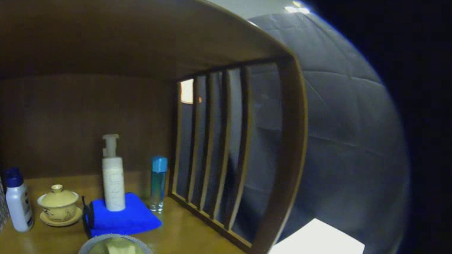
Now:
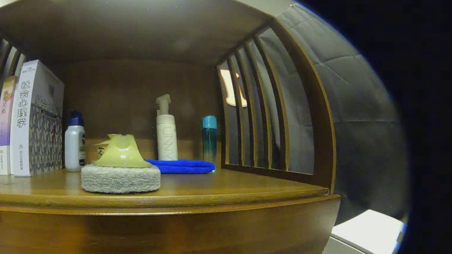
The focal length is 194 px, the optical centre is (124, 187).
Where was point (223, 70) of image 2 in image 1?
[184, 84]
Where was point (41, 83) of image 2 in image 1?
out of view
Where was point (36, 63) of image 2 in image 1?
out of view
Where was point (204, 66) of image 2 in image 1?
[162, 81]
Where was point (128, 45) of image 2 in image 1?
[70, 61]
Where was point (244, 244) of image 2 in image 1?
out of view
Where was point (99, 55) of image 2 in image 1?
[33, 72]
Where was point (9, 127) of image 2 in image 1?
out of view
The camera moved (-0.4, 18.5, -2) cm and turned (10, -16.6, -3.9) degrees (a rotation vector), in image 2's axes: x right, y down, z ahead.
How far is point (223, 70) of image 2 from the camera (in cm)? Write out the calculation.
In image 1: (184, 84)
Lens distortion: too large to triangulate
Depth ≈ 38.4 cm
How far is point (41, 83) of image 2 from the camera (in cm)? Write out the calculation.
In image 1: out of view, so can't triangulate
Depth ≈ 29.0 cm
